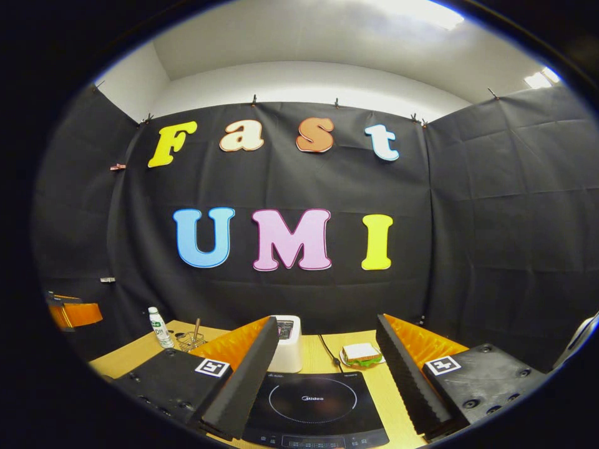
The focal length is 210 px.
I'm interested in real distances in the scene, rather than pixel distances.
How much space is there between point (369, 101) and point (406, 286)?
4.800 feet

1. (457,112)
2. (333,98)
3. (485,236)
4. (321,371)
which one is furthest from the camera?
(333,98)

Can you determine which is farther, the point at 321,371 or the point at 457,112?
the point at 457,112

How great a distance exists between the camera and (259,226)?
932mm

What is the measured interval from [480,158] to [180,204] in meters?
1.56

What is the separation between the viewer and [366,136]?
1032mm

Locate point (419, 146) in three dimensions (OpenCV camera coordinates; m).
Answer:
(0.752, -0.582, 1.043)

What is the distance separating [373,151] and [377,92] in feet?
2.59

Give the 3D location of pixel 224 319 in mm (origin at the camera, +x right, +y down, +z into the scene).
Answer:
(-400, 541, 878)

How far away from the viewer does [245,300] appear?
2.942 ft

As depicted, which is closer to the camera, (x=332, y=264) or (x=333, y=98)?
(x=332, y=264)

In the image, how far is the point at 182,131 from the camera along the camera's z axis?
3.007 ft

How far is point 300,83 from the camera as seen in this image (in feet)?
3.83

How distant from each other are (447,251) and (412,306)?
402mm

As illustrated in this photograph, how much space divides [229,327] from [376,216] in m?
1.00

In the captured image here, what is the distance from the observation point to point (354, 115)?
106.3cm

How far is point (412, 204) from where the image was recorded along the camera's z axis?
0.98 meters

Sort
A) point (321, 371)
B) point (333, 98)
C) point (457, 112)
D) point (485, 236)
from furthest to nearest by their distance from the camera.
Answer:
1. point (333, 98)
2. point (457, 112)
3. point (485, 236)
4. point (321, 371)

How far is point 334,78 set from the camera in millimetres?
1218

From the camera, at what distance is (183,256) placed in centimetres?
89.0

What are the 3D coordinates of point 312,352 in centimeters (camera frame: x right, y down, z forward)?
(2.8, 53.9, 60.9)

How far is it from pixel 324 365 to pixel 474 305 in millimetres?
764

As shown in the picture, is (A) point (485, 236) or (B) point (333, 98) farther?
(B) point (333, 98)
